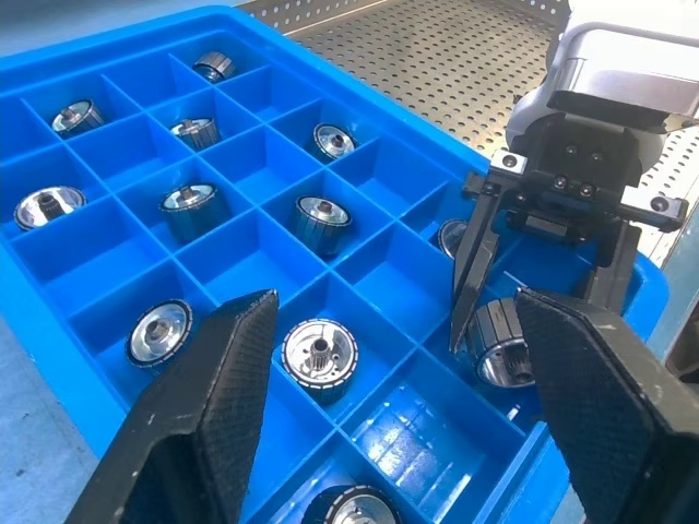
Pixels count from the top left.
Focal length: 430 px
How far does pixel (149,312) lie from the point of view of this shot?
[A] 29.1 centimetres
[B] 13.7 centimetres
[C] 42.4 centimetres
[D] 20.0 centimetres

[D]

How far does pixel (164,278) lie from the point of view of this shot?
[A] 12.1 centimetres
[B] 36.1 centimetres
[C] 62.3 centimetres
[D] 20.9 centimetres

[D]

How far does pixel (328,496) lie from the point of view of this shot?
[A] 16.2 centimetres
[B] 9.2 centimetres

[A]

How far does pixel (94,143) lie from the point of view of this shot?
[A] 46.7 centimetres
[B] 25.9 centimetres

[B]

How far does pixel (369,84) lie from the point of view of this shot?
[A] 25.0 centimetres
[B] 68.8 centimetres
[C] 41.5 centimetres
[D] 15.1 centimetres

[C]

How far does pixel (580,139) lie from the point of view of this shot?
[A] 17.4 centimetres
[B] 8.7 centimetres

[A]

